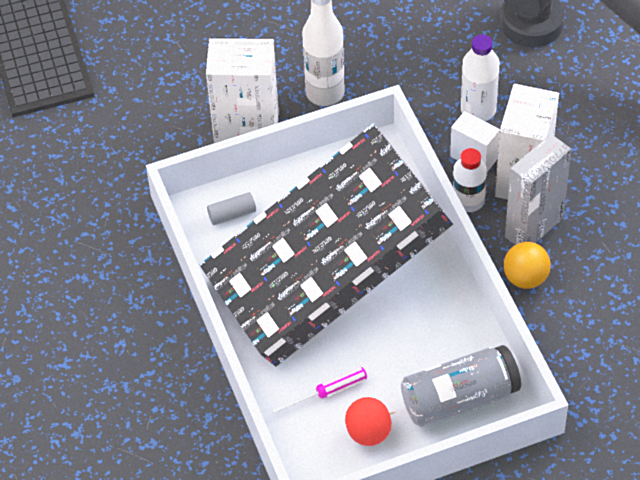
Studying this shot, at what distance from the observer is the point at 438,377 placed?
2772mm

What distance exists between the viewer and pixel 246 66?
297.5cm

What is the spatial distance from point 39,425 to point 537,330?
71.3 cm

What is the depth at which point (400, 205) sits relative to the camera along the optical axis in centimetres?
282.8

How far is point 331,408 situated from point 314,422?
32 millimetres

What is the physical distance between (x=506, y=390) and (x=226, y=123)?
0.613 metres

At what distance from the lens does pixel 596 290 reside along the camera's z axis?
2937 mm

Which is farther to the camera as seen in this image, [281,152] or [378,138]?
[281,152]

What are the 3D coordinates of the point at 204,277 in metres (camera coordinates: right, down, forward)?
(-0.168, 0.054, 2.966)

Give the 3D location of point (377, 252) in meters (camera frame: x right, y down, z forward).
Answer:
(0.079, 0.017, 2.815)

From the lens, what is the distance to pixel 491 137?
3.011 meters

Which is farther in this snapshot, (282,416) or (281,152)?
(281,152)

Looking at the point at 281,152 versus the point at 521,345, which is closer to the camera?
the point at 521,345

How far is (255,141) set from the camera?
302.7cm

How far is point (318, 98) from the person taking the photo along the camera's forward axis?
10.284ft

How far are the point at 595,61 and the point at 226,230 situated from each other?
648 millimetres

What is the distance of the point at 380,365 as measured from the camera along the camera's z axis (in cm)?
287.1
